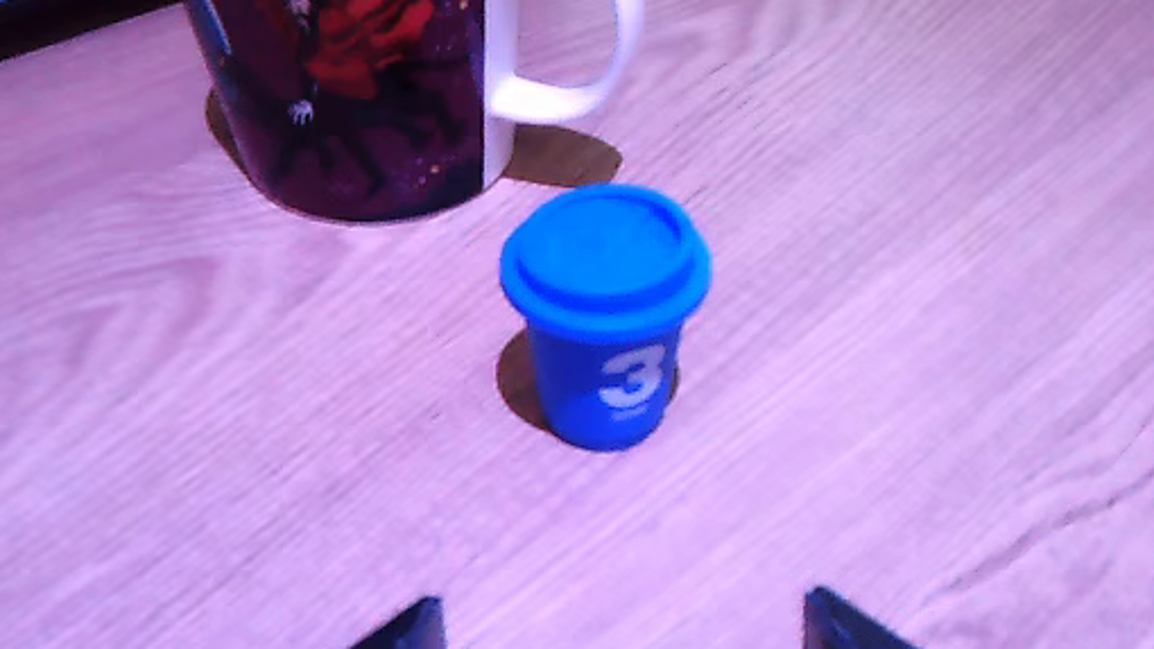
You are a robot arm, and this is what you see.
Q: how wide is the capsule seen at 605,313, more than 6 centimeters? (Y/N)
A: N.
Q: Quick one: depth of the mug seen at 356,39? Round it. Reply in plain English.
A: Looking through the camera, the mug seen at 356,39 is about 21 centimeters away.
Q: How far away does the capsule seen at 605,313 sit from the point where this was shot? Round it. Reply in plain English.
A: Looking through the camera, the capsule seen at 605,313 is about 17 centimeters away.
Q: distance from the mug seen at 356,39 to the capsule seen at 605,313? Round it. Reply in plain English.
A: Measured in 3D, the distance from the mug seen at 356,39 to the capsule seen at 605,313 is 9 centimeters.
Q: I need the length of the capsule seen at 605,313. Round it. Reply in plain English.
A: Physically, the capsule seen at 605,313 is about 5 centimeters in length.
